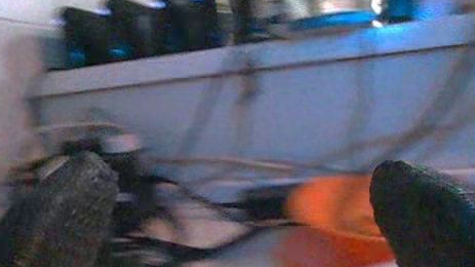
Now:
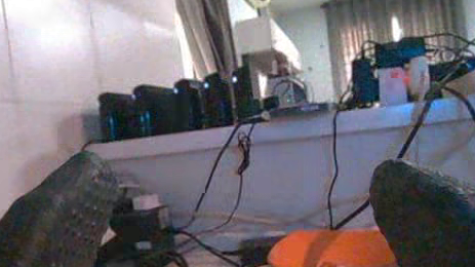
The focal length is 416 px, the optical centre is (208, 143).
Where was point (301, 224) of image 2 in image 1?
[317, 169]
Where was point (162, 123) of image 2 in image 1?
[141, 45]
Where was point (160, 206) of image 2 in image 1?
[140, 149]
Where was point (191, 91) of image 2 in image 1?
[176, 6]
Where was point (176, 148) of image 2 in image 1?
[160, 75]
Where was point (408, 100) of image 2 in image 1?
[456, 14]
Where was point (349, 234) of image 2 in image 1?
hidden
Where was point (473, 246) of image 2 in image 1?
on the gripper
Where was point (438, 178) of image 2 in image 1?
on the gripper
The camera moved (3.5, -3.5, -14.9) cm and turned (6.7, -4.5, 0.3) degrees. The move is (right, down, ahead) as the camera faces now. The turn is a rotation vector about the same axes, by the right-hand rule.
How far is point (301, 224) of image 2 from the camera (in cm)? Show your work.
Match in image 1: (317, 169)
Lens distortion: small
Without the rotation = (317, 169) rotated by (-6.7, 4.5, -0.3) degrees = (355, 219)
Shift in x = 355 - 301 = 54 px
Pixels from centre = 355 - 208 = 147 px
Depth = (focal length * move right - pixels from centre * move ahead) / shift = (416 * 3.5 - 147 * (-14.9)) / 54 = (1456 - (-2190.3)) / 54 = 3646.3 / 54 = 67.5 cm
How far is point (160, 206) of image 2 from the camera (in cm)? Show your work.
Match in image 1: (140, 149)
Lens distortion: small
Without the rotation = (140, 149) rotated by (-6.7, 4.5, -0.3) degrees = (173, 198)
Shift in x = 173 - 160 = 13 px
Pixels from centre = 173 - 208 = -35 px
Depth = (focal length * move right - pixels from centre * move ahead) / shift = (416 * 3.5 - (-35) * (-14.9)) / 13 = (1456 - 521.5) / 13 = 934.5 / 13 = 71.9 cm
